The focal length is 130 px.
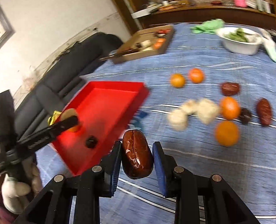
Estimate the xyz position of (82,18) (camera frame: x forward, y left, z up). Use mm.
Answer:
(1088, 652, 1106)

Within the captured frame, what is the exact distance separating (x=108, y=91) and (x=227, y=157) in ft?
1.13

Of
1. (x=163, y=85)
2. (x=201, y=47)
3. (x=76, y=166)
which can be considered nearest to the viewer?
(x=76, y=166)

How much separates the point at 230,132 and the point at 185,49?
0.33 metres

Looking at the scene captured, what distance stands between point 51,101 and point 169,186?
4.107 feet

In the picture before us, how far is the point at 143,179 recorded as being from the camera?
0.558 feet

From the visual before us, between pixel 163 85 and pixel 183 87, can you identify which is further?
pixel 163 85

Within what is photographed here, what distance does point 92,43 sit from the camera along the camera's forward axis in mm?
1131

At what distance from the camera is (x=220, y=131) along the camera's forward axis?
146 millimetres

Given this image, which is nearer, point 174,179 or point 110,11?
point 174,179

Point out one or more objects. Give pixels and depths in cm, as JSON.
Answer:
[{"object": "pale chunks", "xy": [192, 111], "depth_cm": 19.1}]

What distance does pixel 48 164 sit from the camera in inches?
10.17

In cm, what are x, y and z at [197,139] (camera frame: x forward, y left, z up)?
(17.7, -9.1, -4.1)

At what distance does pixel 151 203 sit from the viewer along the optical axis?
140 mm

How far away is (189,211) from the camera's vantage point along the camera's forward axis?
0.136 ft

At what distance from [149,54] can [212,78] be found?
22.4 cm

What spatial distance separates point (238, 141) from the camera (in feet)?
0.47

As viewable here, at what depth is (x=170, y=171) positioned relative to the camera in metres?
0.07
